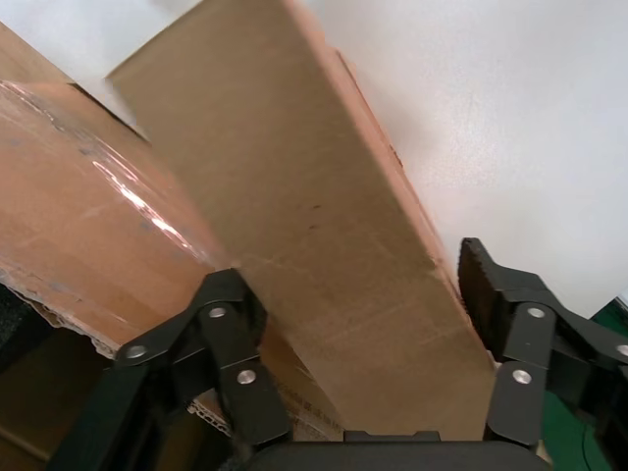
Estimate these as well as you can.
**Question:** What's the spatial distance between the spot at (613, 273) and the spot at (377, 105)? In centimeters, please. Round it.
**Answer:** I get 25 cm.

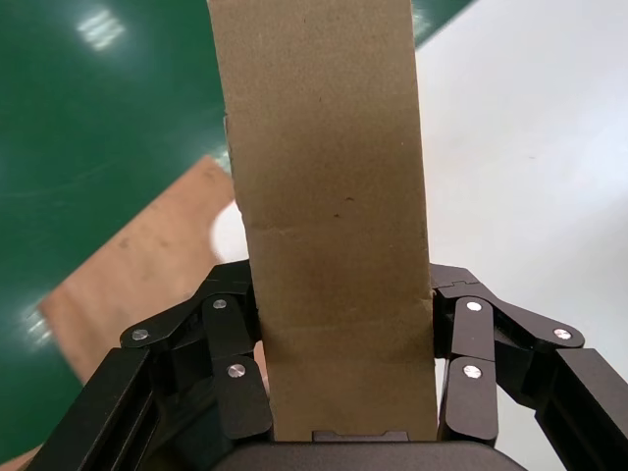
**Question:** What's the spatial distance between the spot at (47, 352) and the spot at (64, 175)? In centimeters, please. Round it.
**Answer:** I get 24 cm.

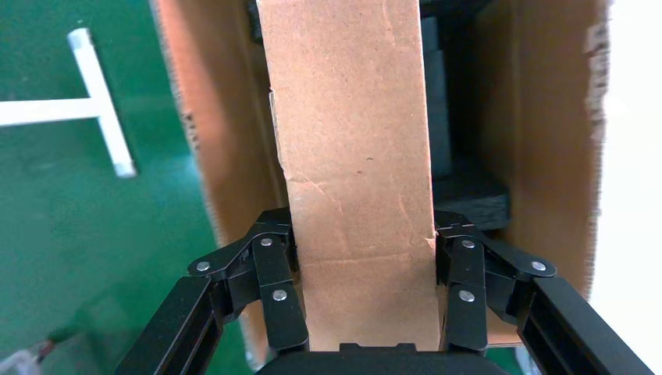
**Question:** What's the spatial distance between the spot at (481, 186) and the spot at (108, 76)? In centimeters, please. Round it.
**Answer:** I get 90 cm.

